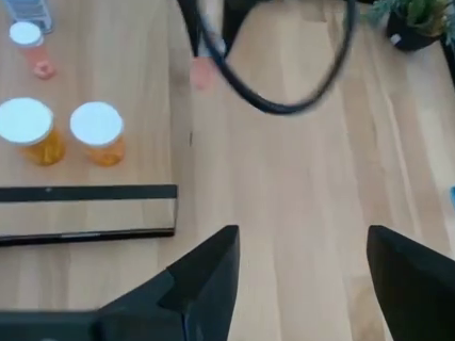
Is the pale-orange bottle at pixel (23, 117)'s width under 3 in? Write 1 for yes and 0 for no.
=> 1
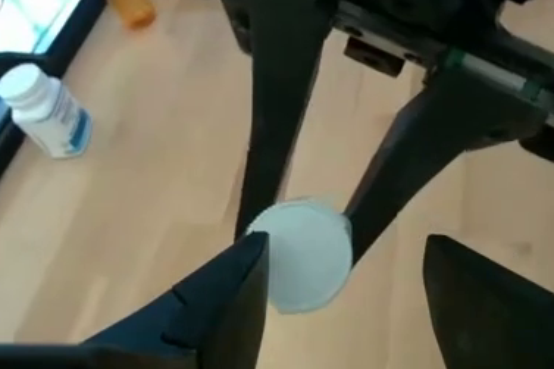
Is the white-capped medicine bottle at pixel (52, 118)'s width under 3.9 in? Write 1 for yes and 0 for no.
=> 1
